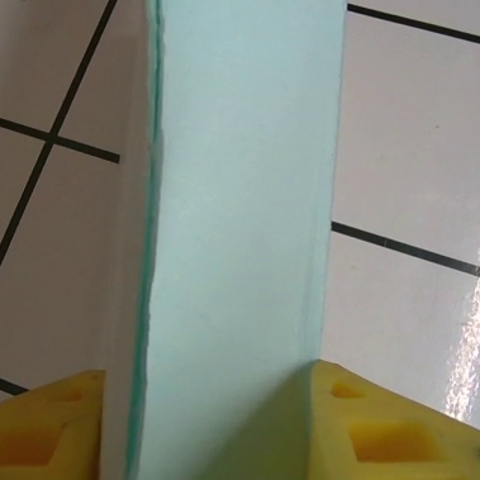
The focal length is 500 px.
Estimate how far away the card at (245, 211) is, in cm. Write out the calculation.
Actual size ≈ 3.3 cm
Endpoints: (148, 206), (329, 216)
Size in the image = √((329 − 148)² + (216 − 206)²) = 181 px
Depth = focal length × actual size / size in the image = 500 × 3.3 / 181 = 9.1 cm
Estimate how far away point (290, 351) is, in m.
0.084
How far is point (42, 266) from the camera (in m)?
0.202
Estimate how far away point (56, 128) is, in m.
0.217
